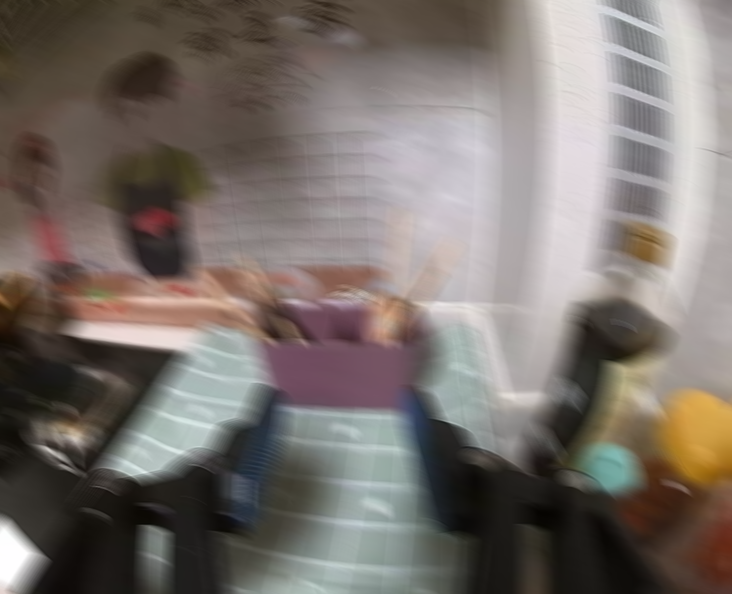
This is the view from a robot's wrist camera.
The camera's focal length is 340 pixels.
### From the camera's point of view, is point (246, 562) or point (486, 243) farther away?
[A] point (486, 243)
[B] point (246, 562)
[A] point (486, 243)

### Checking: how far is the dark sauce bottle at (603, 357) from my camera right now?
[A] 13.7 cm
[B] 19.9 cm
[B] 19.9 cm

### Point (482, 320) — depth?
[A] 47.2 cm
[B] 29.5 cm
[A] 47.2 cm

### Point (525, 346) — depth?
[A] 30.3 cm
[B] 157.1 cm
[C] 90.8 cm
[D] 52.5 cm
[A] 30.3 cm

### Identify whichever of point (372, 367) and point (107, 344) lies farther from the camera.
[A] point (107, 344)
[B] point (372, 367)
[A] point (107, 344)

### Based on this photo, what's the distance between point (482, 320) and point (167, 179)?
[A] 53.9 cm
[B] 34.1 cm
[A] 53.9 cm

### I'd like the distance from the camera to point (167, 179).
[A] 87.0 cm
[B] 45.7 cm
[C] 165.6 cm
[B] 45.7 cm

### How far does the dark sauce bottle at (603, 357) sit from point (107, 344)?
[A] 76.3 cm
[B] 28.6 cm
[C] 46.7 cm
[A] 76.3 cm

